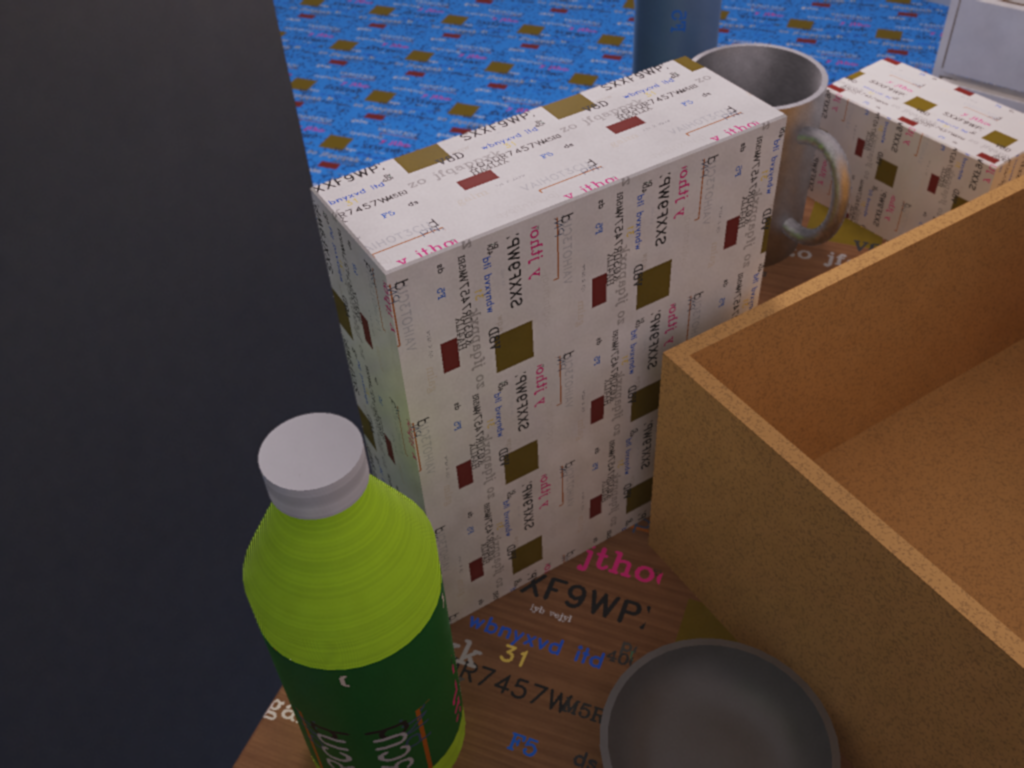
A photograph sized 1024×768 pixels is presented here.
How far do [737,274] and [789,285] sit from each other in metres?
0.210

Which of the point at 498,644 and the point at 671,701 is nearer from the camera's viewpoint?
the point at 671,701

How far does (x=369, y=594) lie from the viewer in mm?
301

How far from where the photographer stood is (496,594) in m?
0.444

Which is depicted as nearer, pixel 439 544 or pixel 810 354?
pixel 439 544

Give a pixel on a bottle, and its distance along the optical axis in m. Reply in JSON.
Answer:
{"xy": [353, 604], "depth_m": 0.300}

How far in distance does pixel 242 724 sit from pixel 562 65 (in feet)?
6.405

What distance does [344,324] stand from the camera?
1.230ft

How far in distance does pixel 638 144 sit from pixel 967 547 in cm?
24.7

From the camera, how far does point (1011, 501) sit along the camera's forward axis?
46.9 centimetres

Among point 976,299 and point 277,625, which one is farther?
point 976,299

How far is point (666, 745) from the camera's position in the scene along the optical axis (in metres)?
0.390

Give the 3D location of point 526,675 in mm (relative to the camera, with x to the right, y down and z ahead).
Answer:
(6, 122, 419)

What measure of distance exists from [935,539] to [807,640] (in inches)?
4.58

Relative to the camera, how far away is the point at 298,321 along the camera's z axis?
0.952m

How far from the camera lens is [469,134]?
14.11 inches

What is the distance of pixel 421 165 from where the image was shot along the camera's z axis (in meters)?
0.345

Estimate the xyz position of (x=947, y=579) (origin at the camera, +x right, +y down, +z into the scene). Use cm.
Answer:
(13.1, 5.9, 30.3)
